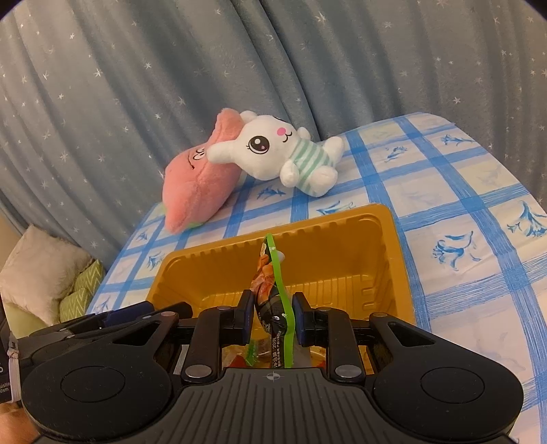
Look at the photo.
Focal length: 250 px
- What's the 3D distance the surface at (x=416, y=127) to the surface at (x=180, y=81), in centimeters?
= 56.2
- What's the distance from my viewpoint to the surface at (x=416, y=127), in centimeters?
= 41.0
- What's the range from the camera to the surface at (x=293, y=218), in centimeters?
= 36.9
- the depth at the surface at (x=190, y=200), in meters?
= 0.391
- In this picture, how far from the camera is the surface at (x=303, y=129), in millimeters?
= 379
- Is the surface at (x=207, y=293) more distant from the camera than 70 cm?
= No.
